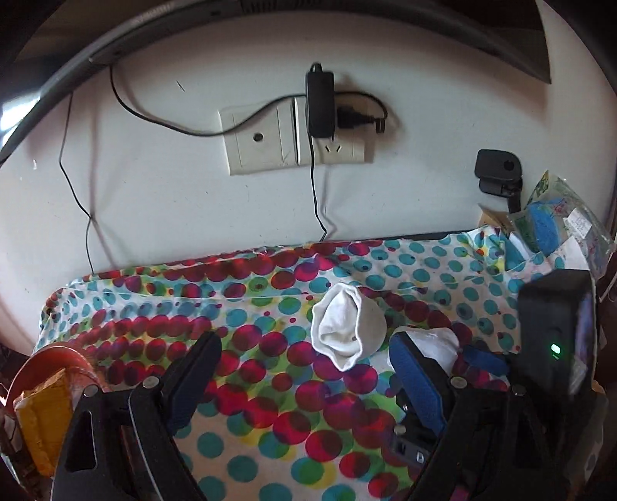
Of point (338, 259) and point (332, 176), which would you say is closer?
point (332, 176)

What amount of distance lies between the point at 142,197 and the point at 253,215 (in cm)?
16.7

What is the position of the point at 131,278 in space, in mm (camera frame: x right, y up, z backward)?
(-238, -16, -263)

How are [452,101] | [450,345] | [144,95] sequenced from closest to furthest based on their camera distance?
[450,345], [144,95], [452,101]

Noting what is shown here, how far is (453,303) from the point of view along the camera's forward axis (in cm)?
24.0

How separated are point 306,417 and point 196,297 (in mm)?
197

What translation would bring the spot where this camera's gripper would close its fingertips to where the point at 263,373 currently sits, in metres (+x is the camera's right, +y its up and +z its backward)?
(-0.038, -0.064, -0.069)

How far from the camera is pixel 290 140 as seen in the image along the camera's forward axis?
0.814ft

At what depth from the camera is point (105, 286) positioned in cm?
25.5

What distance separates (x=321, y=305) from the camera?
188mm

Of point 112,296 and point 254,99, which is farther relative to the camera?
point 112,296

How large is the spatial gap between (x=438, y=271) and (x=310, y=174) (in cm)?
21.2

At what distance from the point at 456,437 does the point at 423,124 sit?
13.28 inches

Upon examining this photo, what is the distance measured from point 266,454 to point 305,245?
269 mm

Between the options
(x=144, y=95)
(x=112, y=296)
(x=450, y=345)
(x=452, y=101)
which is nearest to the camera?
(x=450, y=345)

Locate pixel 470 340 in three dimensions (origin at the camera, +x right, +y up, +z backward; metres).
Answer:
(0.176, -0.079, -0.198)

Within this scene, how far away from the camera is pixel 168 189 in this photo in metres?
0.27

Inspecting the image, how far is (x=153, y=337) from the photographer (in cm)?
22.8

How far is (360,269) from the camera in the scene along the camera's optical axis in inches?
11.69

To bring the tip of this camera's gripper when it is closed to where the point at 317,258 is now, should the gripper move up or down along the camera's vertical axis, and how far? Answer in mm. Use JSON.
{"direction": "up", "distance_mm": 44}

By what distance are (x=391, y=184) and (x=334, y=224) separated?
0.10 metres

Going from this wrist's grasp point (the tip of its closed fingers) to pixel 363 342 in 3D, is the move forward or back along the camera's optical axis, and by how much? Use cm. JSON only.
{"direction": "forward", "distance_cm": 3.2}

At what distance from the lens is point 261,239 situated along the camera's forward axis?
1.109 feet

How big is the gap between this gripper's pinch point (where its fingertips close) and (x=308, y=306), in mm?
128

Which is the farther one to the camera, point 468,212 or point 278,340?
point 468,212

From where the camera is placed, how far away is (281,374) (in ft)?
0.65

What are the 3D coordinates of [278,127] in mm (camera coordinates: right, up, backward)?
(-30, 158, -237)
